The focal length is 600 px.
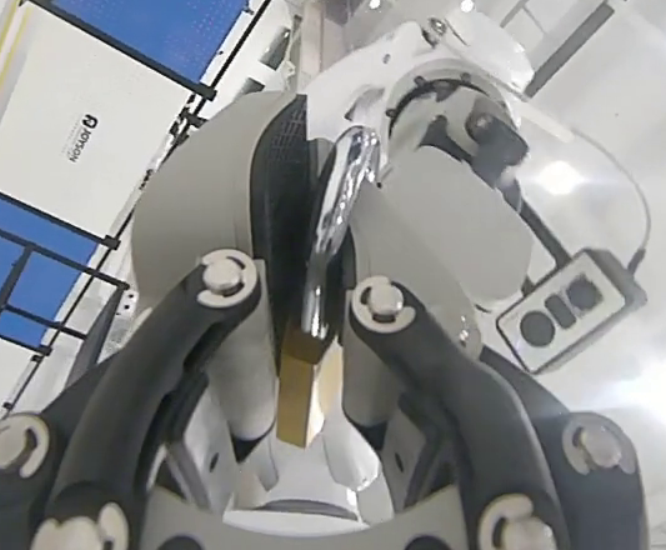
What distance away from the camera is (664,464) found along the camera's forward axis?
685.6cm

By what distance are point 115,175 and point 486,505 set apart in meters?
4.217

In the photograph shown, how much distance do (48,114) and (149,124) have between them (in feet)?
2.178

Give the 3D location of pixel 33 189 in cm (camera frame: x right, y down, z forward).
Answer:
(-209.6, -57.9, 406.4)

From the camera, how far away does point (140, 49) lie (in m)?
3.150

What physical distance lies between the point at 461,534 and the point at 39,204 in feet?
15.173

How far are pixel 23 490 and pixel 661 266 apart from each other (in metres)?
8.170

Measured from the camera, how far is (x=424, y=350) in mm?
91

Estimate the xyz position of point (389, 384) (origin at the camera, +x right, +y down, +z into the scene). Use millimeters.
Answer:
(8, 16, 93)

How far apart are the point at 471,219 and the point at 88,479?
0.179 m

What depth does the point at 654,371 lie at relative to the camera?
23.024 feet

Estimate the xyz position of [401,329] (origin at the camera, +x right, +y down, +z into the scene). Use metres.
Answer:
(0.010, 0.008, 0.092)

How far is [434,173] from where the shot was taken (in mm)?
223

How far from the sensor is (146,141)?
3.734 metres

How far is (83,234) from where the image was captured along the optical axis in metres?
4.274

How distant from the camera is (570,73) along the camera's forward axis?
8347mm

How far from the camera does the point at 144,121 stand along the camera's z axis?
11.909 ft
